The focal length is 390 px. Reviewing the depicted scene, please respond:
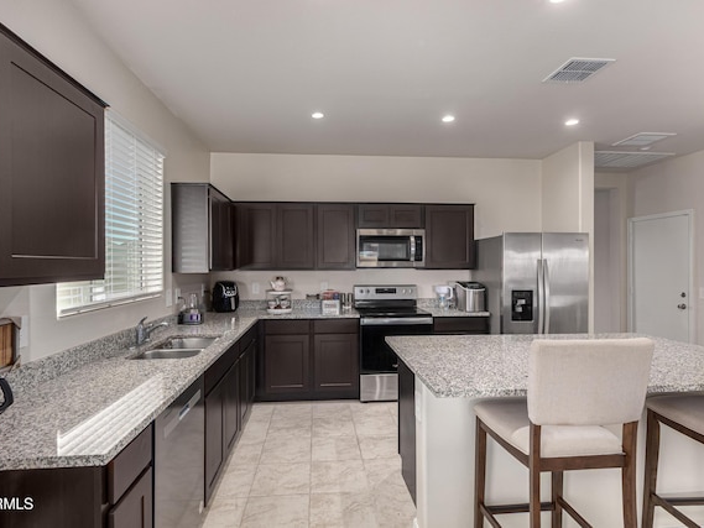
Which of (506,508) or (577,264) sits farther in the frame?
(577,264)

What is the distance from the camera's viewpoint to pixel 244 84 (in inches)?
108

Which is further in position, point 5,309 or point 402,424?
point 402,424

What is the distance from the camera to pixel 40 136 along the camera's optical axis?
122 cm

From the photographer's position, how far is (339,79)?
2.70 metres

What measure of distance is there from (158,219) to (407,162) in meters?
2.93

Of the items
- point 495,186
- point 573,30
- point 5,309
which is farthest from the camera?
point 495,186

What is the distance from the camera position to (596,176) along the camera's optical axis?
5.46 meters

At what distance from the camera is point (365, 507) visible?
2277 millimetres

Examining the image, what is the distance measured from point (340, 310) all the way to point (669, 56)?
3.26 metres

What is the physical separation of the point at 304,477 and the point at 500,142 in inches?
144

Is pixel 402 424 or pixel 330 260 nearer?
pixel 402 424

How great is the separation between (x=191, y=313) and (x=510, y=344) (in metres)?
2.50

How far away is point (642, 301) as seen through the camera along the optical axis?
5165 mm

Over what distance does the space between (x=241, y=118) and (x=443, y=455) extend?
3007 millimetres

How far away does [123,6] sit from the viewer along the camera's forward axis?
1922 millimetres

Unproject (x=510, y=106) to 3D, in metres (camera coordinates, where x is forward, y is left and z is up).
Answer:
(3.21, -1.28, 1.27)

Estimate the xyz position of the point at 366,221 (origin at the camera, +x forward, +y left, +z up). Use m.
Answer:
(4.31, -0.16, 0.46)

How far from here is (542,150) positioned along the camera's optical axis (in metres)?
4.47

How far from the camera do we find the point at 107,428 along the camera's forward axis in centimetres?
123

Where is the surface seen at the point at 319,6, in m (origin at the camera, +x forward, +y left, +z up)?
(1.94, 0.16, 1.28)

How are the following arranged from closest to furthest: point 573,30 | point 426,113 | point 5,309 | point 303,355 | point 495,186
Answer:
point 5,309 < point 573,30 < point 426,113 < point 303,355 < point 495,186

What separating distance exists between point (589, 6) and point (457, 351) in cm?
185
